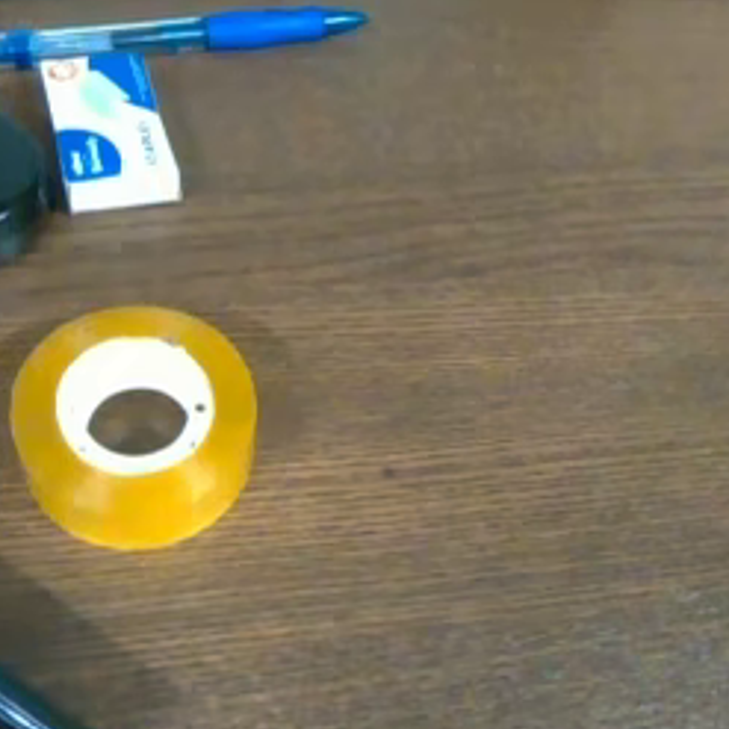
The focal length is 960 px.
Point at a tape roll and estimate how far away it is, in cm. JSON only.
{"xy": [128, 500], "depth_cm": 20.6}
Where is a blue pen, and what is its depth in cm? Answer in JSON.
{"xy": [240, 30], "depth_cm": 31.9}
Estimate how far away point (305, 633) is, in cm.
21.3
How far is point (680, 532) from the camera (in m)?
0.243
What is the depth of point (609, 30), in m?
0.370
